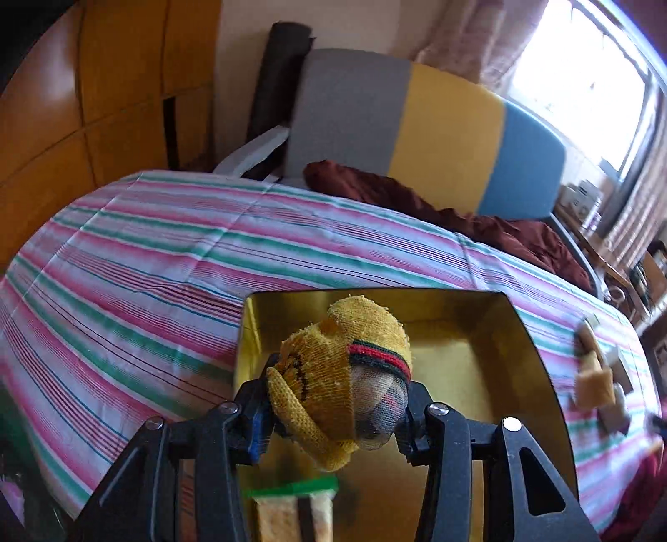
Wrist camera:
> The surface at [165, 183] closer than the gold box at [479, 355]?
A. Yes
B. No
B. No
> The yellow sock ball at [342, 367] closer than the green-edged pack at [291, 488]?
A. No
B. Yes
B. Yes
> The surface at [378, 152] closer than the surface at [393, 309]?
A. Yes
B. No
B. No
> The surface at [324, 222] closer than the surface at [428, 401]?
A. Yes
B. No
B. No
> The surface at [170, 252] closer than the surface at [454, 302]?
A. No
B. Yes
A. No
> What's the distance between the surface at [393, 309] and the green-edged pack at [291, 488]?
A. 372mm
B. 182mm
B. 182mm
